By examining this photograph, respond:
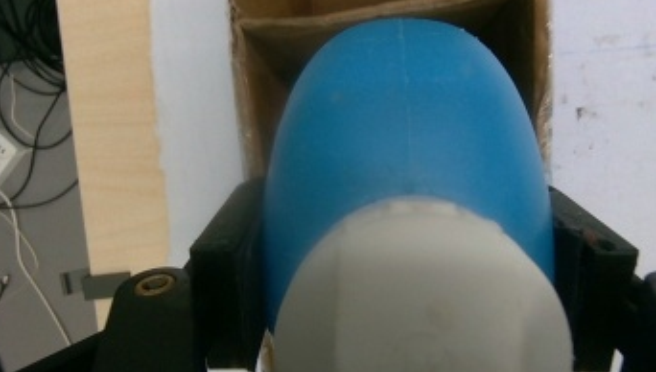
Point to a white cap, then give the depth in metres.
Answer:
(424, 311), 0.053 metres

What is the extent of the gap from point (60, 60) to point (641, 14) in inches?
46.08

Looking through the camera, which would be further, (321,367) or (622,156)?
(622,156)

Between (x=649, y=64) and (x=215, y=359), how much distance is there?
321 millimetres

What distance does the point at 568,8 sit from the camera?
0.880 ft

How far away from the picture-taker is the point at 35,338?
3.864ft

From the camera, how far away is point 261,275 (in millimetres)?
82

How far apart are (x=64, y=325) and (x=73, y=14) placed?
1.081 m

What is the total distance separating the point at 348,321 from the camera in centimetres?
5.5

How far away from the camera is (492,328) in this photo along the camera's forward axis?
2.03 inches

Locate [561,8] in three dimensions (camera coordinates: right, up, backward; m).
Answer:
(0.158, 0.120, -0.269)

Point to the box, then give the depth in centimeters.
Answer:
[271,41], 14.8 centimeters

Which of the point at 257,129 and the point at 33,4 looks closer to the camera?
the point at 257,129

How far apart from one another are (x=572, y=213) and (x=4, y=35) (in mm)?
1347

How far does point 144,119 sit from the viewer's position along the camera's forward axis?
34.2 centimetres

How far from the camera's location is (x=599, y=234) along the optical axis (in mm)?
73

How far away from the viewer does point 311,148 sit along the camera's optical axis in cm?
7.3

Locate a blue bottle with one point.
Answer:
[403, 148]

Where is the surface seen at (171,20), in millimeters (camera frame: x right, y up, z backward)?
(-116, 124, -314)
